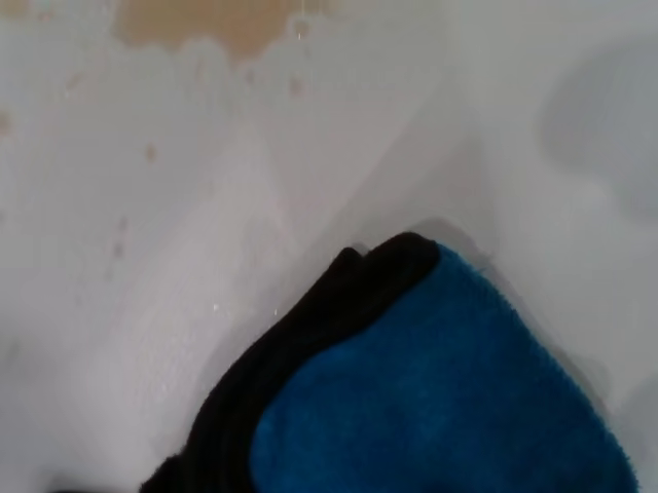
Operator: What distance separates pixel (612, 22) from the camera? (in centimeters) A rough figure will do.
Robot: 17 centimeters
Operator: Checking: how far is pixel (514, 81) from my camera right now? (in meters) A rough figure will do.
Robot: 0.17 meters
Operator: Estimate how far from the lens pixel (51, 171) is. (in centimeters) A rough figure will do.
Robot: 17 centimeters
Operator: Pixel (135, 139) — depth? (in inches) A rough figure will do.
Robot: 7 inches
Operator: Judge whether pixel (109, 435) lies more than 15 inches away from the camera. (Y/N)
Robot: N
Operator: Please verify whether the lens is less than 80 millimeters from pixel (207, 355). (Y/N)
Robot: N
